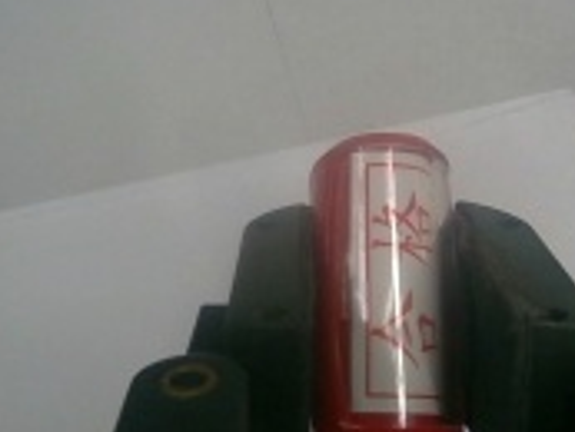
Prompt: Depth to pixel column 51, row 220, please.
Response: It's about 0.174 meters away.

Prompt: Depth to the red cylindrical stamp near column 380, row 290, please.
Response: It's about 0.090 meters away.

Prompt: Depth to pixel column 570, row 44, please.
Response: It's about 0.186 meters away.

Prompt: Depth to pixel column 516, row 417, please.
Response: It's about 0.074 meters away.

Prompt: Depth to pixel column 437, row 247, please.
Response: It's about 0.094 meters away.

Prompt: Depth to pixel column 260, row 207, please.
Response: It's about 0.172 meters away.

